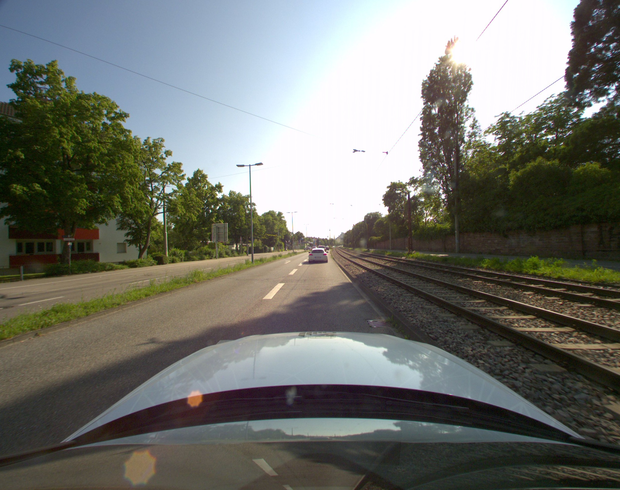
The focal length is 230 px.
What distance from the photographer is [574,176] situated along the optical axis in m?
13.5

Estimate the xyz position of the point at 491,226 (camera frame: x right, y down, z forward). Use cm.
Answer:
(1471, -142, 1929)

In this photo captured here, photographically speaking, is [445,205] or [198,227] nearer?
[445,205]

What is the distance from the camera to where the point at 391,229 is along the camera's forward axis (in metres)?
50.2

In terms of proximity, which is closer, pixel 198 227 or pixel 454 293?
pixel 454 293

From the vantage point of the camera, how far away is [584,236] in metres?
12.7

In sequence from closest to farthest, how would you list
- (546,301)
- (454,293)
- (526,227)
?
(546,301), (454,293), (526,227)

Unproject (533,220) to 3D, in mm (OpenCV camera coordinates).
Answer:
(14086, -1470, 14946)

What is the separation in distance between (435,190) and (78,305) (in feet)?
102

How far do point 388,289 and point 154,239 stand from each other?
2682 cm

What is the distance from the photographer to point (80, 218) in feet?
54.6

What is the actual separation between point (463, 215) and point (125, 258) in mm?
37725

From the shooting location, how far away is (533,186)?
15607mm

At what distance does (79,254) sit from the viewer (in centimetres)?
2444

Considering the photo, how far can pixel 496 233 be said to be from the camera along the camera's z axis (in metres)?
19.2

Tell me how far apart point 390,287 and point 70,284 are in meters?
16.3

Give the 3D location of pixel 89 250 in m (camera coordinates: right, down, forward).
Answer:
(-25.16, 0.77, 25.96)

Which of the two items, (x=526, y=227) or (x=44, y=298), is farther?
(x=526, y=227)

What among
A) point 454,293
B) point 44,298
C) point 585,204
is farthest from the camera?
point 585,204

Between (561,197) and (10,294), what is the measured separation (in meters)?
28.5

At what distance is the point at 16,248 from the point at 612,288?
3898 cm

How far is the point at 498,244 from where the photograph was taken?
63.0 ft

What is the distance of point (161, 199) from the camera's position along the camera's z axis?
2318cm
